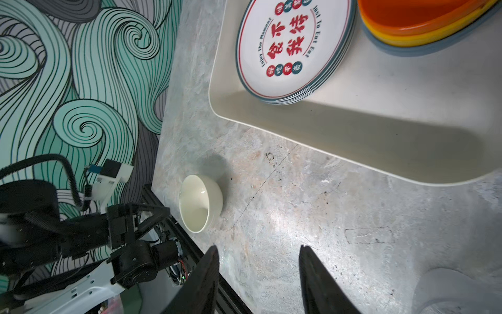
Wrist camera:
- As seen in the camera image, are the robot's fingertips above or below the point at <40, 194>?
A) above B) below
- B
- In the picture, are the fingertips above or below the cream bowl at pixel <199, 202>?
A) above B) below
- B
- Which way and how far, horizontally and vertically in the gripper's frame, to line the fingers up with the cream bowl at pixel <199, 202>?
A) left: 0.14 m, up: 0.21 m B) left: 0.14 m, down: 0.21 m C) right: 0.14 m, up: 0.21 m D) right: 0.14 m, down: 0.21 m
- B
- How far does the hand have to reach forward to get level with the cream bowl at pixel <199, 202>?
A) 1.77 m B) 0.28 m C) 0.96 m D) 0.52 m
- B
